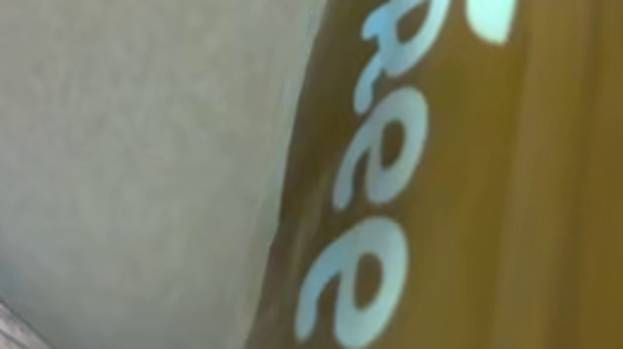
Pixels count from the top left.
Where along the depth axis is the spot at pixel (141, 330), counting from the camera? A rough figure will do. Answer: around 31 centimeters
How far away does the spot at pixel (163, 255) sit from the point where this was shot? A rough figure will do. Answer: around 29 centimeters
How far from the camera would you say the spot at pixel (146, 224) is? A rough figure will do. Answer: around 29 centimeters
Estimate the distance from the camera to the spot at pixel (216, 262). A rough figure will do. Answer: around 28 centimeters
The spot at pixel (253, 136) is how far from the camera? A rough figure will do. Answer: around 26 centimeters
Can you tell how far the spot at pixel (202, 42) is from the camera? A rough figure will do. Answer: around 26 centimeters
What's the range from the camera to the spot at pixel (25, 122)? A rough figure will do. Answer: around 30 centimeters
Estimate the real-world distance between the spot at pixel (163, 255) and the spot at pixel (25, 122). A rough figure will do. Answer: around 7 centimeters
